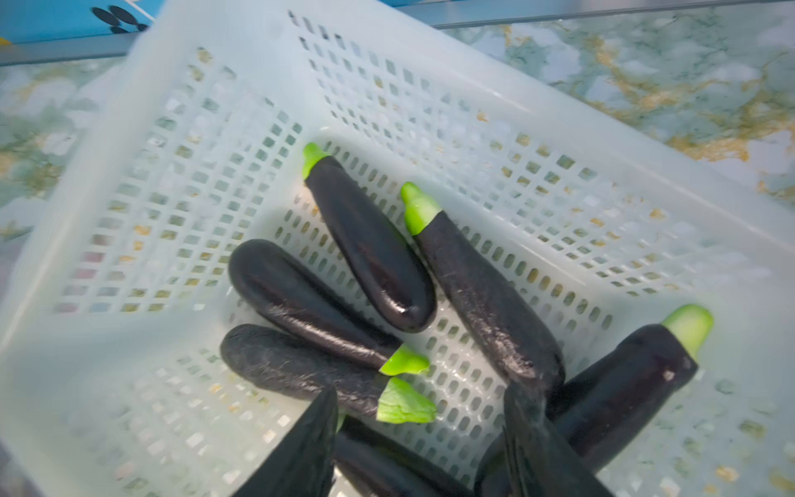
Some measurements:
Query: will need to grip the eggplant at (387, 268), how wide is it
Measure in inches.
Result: 1.5 in
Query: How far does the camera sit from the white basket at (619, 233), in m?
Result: 0.145 m
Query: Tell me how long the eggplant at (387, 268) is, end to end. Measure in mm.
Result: 146 mm
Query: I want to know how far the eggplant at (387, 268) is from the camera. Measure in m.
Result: 0.179 m
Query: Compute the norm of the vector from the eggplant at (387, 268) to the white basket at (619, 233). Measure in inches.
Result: 5.1 in
